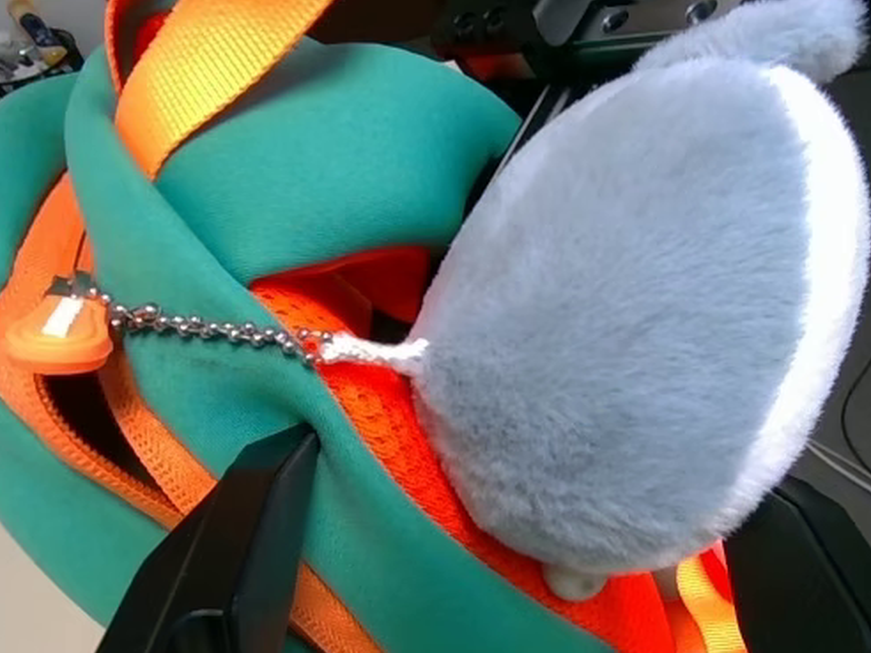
> i need the depth for the orange rubber tag located at x=59, y=338
Measure in centimeters. Leave out the unit.
11.1
> What does the orange rubber tag located at x=59, y=338 measure across, in centimeters? Leave out the unit.
1.6
> From this vantage point, how far off is the orange strap located at x=213, y=50, in centimeters? Leave out the unit.
11.9
